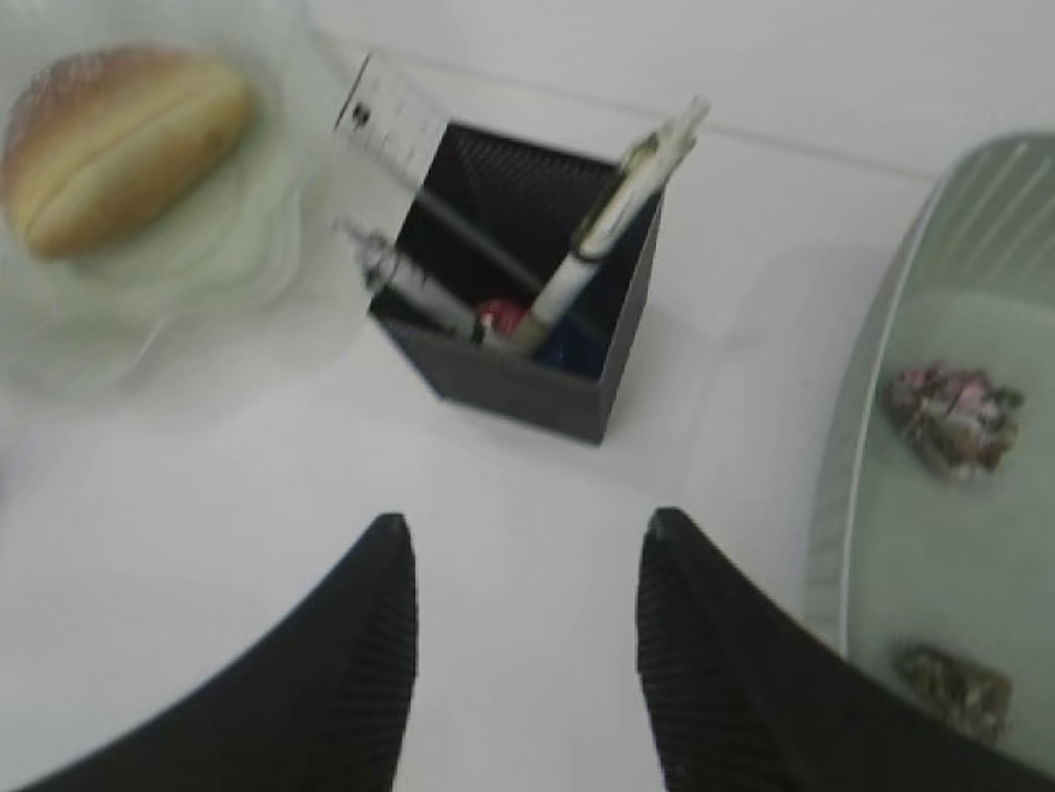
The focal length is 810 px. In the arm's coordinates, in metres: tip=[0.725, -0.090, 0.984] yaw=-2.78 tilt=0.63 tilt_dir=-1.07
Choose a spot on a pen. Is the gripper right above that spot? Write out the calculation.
Pen: pixel (650, 164)
Where the gripper would land: (565, 530)
Gap right in the picture ≈ 0.029 m
Gap up in the picture ≈ 0.101 m
Picture right, in the arm's axes = (cos(yaw), sin(yaw)) = (cos(-2.78), sin(-2.78)) = (-0.935, -0.354)
Picture up, in the arm's axes = (-sin(yaw), cos(yaw)) = (0.354, -0.935)
Move = gap right · picture right + gap up · picture up = 0.029 · (-0.935, -0.354) + 0.101 · (0.354, -0.935) = (0.009, -0.105) m
Target = tip + move = (0.725, -0.090) + (0.009, -0.105) = (0.734, -0.195) m
Distance to move = √(0.009² + (-0.105)²) = 0.105 m
Lined up (within 0.02 m)? 0.105 ≥ 0.02, so no
